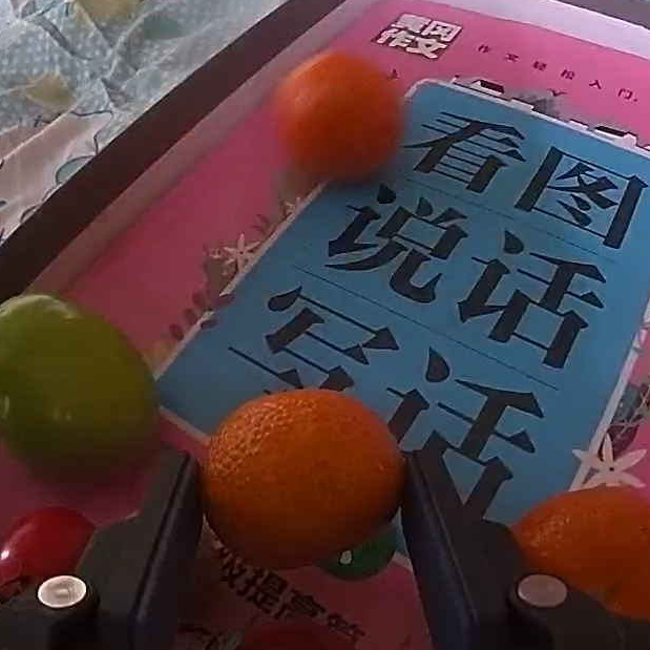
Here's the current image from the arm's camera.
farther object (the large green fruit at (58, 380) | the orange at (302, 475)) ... large green fruit
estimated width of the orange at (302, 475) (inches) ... 1.4
